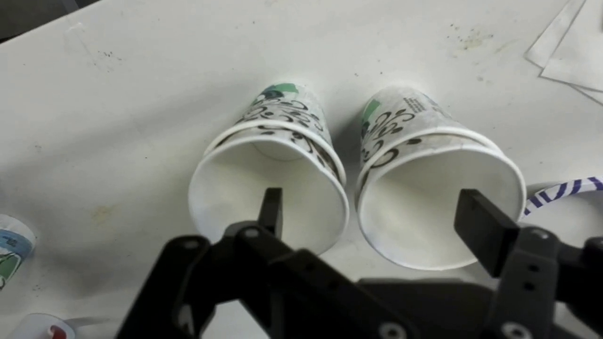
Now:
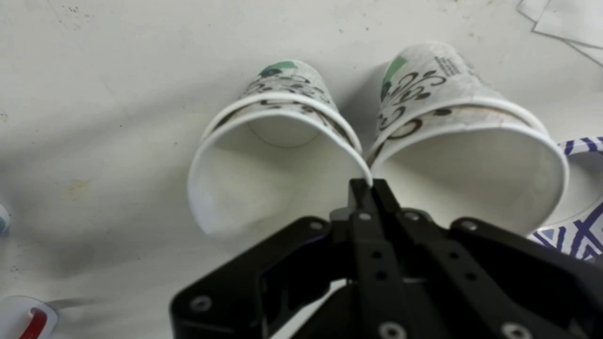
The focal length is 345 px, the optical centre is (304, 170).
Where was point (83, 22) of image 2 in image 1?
[115, 64]
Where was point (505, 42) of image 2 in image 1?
[513, 86]
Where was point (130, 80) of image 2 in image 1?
[156, 117]
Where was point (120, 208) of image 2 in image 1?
[140, 233]
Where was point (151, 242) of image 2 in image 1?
hidden
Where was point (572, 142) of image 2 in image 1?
[579, 181]
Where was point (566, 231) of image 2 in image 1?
hidden
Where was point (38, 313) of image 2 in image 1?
[58, 331]
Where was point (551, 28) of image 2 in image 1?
[558, 74]
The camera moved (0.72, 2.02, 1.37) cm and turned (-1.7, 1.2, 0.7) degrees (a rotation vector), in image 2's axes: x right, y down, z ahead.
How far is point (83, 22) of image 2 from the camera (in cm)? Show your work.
In image 1: (115, 64)
Lens distortion: small
Corrected for the turn = (115, 64) rotated by (1.7, -1.2, -0.7) degrees = (102, 54)
Disparity in y = 54 - 22 = 32 px
Pixels from centre = 54 - 170 = -116 px
Depth = (focal length * move down - pixels from centre * move ahead) / disparity = (345 * 2.02 - (-116) * 1.37) / 32 = (696.9 - (-158.92)) / 32 = 855.82 / 32 = 26.7 cm
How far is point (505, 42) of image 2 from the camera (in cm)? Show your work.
In image 1: (513, 86)
Lens distortion: small
Corrected for the turn = (513, 86) rotated by (1.7, -1.2, -0.7) degrees = (504, 74)
Disparity in y = 74 - 42 = 32 px
Pixels from centre = 74 - 170 = -96 px
Depth = (focal length * move down - pixels from centre * move ahead) / disparity = (345 * 2.02 - (-96) * 1.37) / 32 = (696.9 - (-131.52)) / 32 = 828.42 / 32 = 25.9 cm
